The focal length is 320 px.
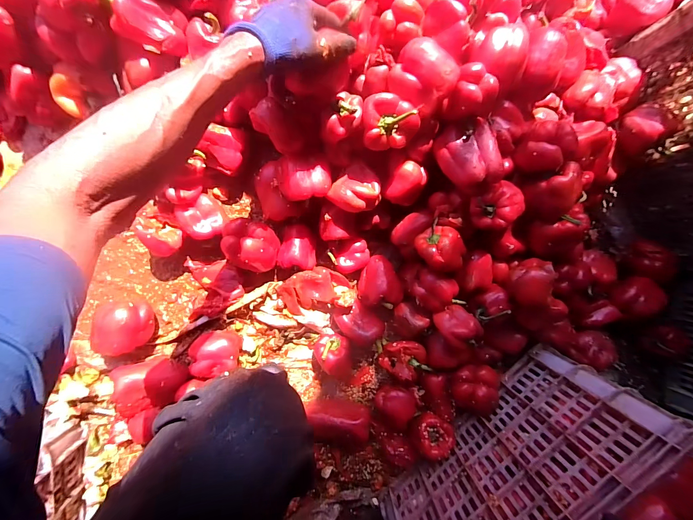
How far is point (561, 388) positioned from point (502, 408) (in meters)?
0.114

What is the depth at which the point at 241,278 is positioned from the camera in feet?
2.053

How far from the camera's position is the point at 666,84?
613mm

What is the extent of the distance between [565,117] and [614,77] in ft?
0.412

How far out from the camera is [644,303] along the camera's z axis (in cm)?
67.7

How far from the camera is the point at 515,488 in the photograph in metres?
0.496

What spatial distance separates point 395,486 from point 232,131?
0.773 m

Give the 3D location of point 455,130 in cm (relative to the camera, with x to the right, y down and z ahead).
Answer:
(17.4, -20.8, 50.5)

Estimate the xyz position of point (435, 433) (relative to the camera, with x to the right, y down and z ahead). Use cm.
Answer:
(17.4, 33.8, 61.6)

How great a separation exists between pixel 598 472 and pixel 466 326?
10.02 inches

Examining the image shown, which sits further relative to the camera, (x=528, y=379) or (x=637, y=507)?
(x=528, y=379)

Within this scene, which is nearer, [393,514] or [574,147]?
[574,147]

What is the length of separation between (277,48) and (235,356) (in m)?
0.487

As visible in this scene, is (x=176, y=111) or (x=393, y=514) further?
(x=393, y=514)

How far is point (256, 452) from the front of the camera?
219 millimetres

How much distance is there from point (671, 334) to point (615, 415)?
398 millimetres

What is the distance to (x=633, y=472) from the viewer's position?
1.341ft

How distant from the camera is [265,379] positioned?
259 mm

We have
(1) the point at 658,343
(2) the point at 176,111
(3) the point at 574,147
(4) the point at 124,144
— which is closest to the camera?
(4) the point at 124,144

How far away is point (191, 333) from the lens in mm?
619

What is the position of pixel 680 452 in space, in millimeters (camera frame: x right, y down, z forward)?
(412, 238, 390)

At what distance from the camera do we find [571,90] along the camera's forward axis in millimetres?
570

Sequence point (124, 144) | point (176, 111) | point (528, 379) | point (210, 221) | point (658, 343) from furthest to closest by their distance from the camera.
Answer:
point (658, 343) → point (528, 379) → point (210, 221) → point (176, 111) → point (124, 144)
